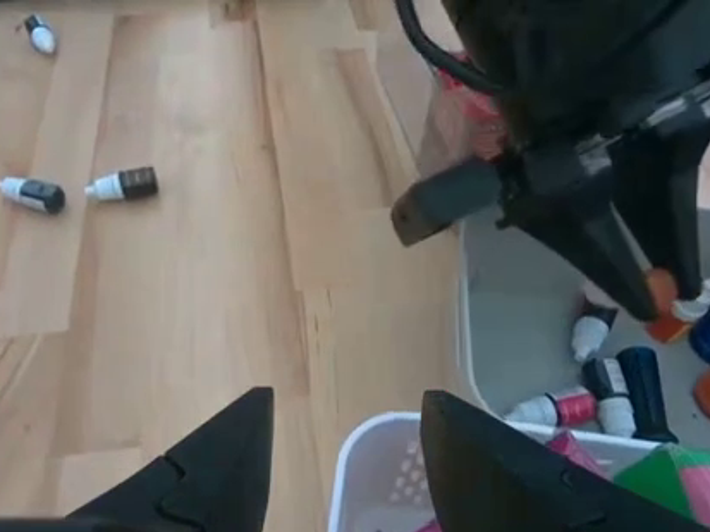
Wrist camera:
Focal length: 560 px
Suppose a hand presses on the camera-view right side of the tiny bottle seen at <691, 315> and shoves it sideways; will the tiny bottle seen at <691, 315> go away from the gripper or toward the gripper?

toward the gripper

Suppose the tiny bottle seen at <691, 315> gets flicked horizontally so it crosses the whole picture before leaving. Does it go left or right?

left

